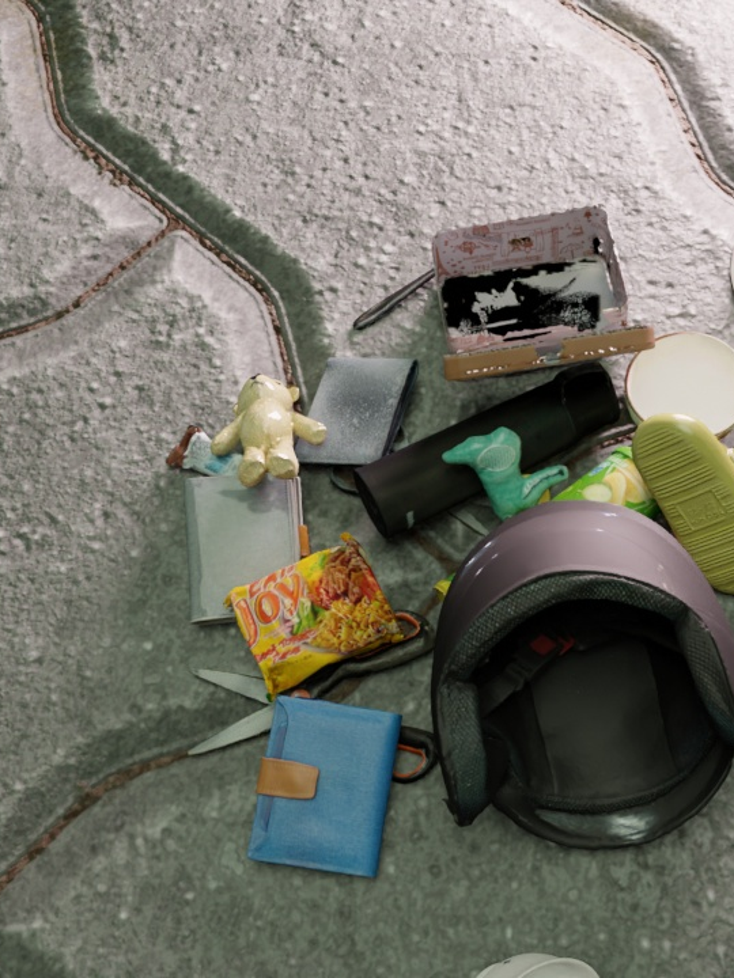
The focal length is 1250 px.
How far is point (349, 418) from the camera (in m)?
1.149
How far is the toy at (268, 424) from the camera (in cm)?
111.4
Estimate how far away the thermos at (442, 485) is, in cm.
111.0
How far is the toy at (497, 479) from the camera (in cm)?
107.3
